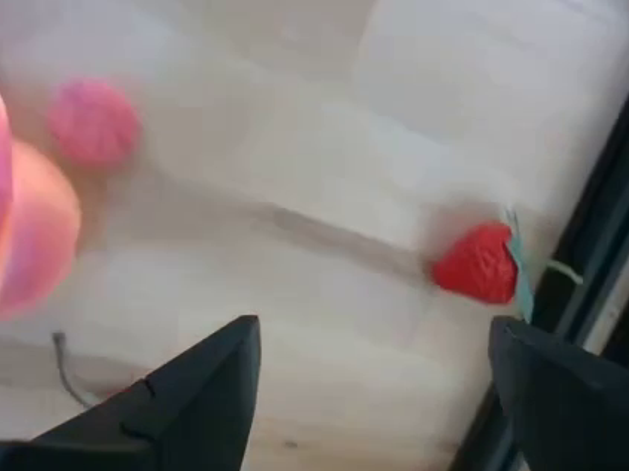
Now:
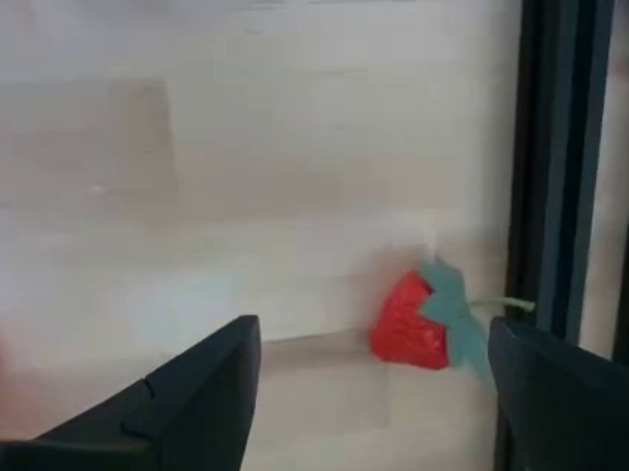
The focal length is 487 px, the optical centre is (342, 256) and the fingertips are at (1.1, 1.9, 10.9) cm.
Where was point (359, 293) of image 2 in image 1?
[436, 224]
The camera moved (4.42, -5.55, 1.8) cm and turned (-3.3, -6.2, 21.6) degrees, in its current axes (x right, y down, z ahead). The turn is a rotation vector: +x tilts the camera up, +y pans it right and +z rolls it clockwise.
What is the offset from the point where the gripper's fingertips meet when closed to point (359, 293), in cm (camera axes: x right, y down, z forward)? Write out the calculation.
Match in image 1: (436, 224)
Lens distortion: small
Corrected for the turn = (436, 224) rotated by (3.3, 6.2, -21.6) degrees = (467, 152)
Disparity in y = 152 - 293 = -141 px
Pixels from centre = 152 - 256 = -104 px
Depth = (focal length * move down - pixels from centre * move ahead) / disparity = (487 * (-5.55) - (-104) * 1.8) / (-141) = (-2702.85 - (-187.2)) / (-141) = -2515.65 / (-141) = 17.8 cm
Right of the camera = (x - centre x) * depth / focal length = (359 - 342) * 17.8 / 487 = 0.6 cm
Down from the camera = (y - centre y) * depth / focal length = (293 - 256) * 17.8 / 487 = 1.4 cm
Offset = (right, down, depth) - fingertips = (0.6, 1.4, 17.8) - (1.1, 1.9, 10.9) = (-0.5, -0.5, 6.9) cm
Between the fingers? no
